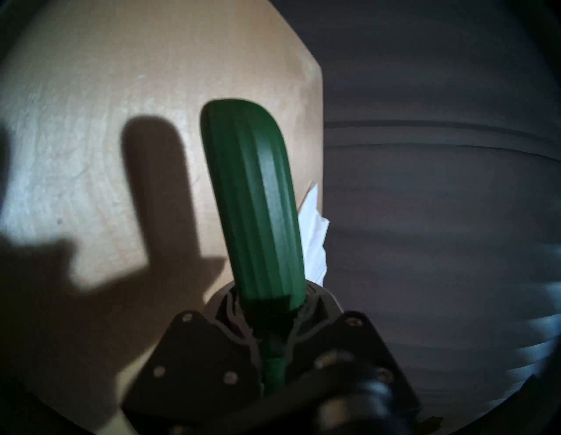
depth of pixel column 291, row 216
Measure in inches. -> 3.1 in
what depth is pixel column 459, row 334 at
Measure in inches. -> 36.0 in
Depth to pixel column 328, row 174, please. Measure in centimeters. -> 94.0 cm
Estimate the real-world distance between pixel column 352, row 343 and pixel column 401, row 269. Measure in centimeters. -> 106.8 cm
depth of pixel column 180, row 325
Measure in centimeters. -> 7.4 cm
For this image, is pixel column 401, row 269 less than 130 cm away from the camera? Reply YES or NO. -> YES
